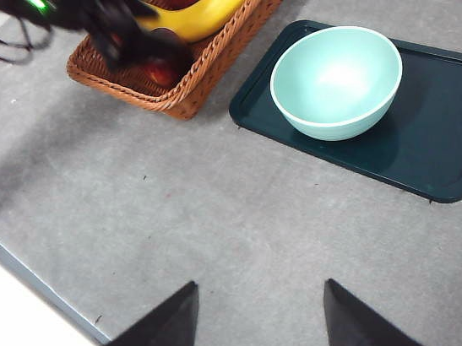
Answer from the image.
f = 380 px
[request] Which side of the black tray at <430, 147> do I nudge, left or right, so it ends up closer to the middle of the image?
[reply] right
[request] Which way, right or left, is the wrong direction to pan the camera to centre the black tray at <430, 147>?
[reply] left
